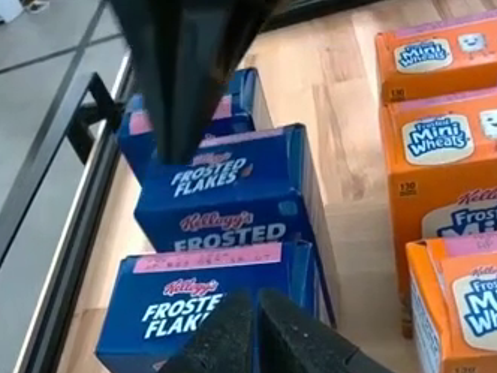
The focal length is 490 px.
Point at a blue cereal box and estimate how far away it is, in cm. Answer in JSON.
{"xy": [172, 285], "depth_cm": 16.6}
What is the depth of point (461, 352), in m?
0.126
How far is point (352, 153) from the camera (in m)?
0.426
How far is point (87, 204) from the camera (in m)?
0.477
